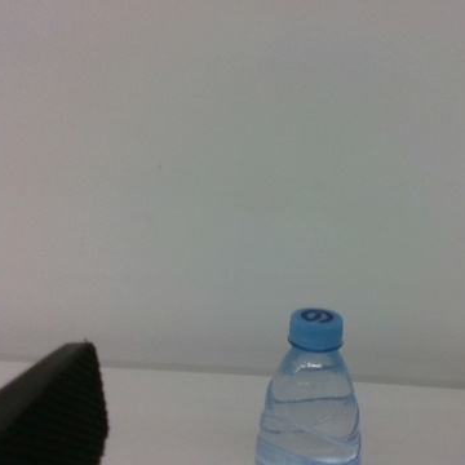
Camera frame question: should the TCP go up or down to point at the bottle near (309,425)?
Down.

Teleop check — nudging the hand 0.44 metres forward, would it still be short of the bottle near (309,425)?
No.

